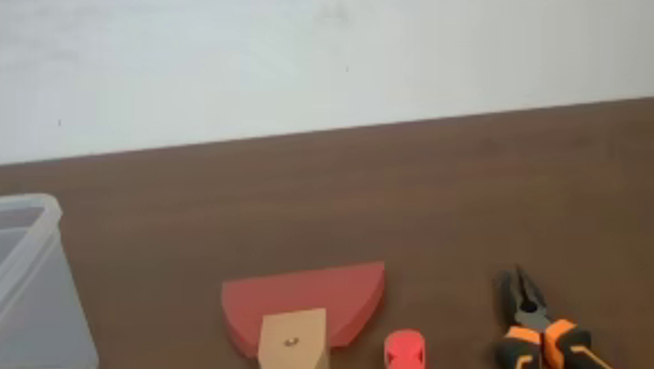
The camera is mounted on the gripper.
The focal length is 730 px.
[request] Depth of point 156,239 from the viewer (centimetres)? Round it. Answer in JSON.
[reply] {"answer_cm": 52}
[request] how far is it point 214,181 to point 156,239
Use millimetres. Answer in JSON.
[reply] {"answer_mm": 85}
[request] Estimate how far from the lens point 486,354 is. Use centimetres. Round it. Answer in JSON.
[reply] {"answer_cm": 36}
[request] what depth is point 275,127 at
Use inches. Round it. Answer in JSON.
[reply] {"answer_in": 26}
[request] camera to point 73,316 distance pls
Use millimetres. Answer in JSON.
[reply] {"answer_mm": 357}
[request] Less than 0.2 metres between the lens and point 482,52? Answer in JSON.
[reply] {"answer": false}
